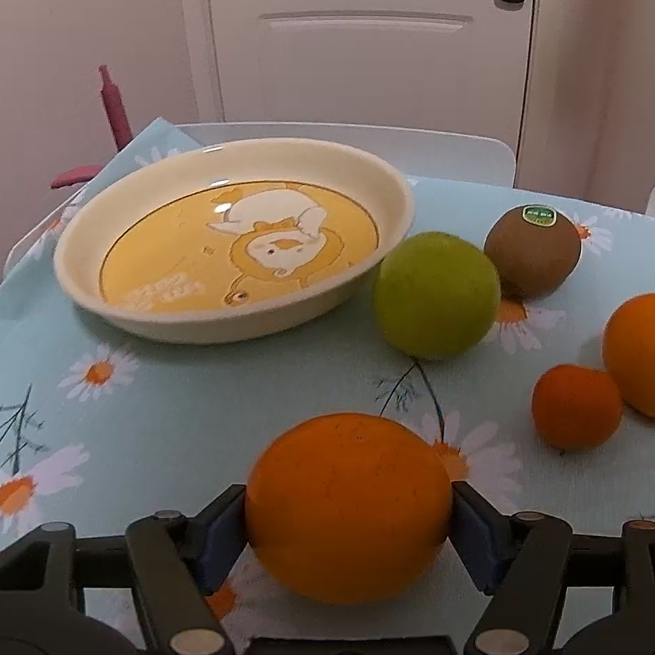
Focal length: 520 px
- Tell me which of the kiwi seen at (532,253) and the small mandarin seen at (575,406) is more distant from the lens.
- the kiwi
- Would a 0.1m slot accommodate the green apple seen at (437,293) widthwise?
- yes
- Tell me the distance between the camera and the green apple seen at (437,293). Report lengths in meters.
- 0.196m
